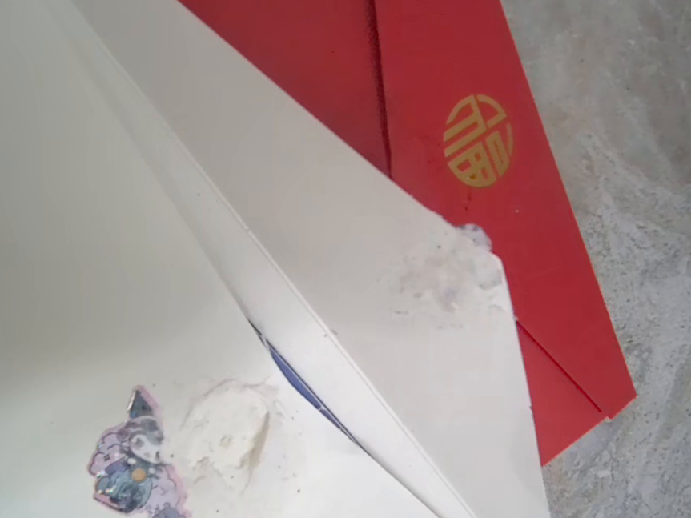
The depth of the red gold-stamped paper near (439, 42) is 6.7 inches.
Of the spot at pixel (546, 410) and the spot at pixel (244, 357), the shallower in depth is the spot at pixel (244, 357).
Of the spot at pixel (614, 92) and the spot at pixel (158, 73), the one in front from the camera's view is the spot at pixel (158, 73).
